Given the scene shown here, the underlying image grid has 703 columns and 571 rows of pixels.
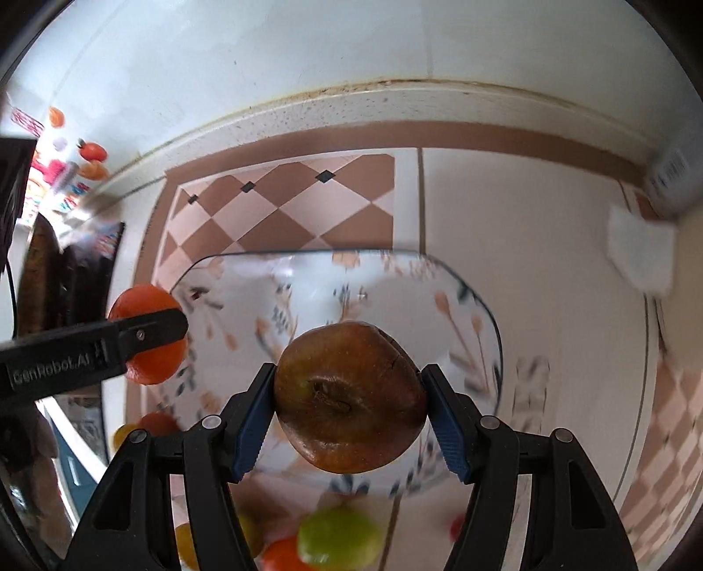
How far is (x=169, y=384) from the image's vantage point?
0.198 metres

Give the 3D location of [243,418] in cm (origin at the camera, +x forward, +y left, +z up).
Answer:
(7.1, 3.2, -3.6)

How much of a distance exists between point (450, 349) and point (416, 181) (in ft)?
0.440

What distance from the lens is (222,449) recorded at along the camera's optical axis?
0.201 ft

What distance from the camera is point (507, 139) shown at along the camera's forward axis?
0.618 feet

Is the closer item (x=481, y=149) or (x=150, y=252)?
(x=481, y=149)

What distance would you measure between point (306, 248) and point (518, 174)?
0.637ft

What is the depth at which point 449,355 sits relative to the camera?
164 mm

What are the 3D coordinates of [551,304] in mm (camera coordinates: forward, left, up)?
(160, -149, -4)

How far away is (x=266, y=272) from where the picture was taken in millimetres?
199

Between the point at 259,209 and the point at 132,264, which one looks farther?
the point at 132,264

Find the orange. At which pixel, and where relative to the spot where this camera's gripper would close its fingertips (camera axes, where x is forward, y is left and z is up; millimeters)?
[160,363], offset (-4, 110, -1)

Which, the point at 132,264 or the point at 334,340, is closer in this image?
the point at 334,340

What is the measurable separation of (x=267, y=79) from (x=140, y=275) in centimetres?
26.9

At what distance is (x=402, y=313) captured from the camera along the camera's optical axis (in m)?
0.179

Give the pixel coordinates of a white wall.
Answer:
[307,48]

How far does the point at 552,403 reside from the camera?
147mm

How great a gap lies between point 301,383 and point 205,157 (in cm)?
31.6

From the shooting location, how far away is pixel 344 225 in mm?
210
